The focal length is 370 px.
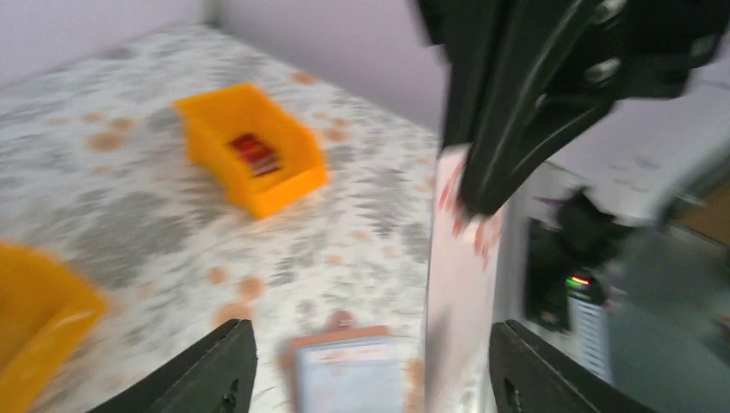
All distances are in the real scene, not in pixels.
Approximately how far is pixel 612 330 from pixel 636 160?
24.6 cm

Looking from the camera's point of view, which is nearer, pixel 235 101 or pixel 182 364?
pixel 182 364

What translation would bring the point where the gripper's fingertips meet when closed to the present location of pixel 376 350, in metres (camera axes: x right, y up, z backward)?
(0.008, -0.114, -0.284)

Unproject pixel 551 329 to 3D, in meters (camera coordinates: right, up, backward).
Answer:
(0.237, -0.160, -0.475)

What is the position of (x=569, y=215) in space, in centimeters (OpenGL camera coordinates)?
(26.3, -1.3, -47.9)

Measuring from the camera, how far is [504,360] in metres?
0.084

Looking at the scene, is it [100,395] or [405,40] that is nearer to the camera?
[100,395]

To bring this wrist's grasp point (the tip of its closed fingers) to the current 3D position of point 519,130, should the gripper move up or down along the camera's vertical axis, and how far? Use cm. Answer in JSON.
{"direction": "up", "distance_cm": 5.3}

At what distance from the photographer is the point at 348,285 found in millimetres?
444

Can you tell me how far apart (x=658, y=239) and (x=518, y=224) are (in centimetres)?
31.8

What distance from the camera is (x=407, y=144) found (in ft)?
2.216

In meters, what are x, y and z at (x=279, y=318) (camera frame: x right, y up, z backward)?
(-0.092, -0.119, -0.392)

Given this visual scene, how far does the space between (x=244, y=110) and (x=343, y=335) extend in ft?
1.129

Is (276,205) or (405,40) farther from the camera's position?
(405,40)

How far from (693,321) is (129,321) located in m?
0.760

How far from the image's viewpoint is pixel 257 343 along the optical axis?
36.9cm

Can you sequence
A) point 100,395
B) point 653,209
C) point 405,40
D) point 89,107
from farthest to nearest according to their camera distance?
point 405,40 → point 89,107 → point 653,209 → point 100,395

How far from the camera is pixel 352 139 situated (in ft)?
2.096

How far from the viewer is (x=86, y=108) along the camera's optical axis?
1.681 ft

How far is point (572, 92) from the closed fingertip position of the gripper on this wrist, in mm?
102

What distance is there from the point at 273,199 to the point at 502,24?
38.5 cm

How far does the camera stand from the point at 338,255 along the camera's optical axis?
18.41 inches

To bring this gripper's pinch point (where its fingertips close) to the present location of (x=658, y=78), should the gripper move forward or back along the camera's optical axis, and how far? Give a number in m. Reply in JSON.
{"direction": "forward", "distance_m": 0.026}

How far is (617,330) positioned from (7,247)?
2.234ft

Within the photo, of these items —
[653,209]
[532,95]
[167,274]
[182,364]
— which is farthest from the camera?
[653,209]

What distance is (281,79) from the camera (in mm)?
703

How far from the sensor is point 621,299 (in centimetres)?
55.4
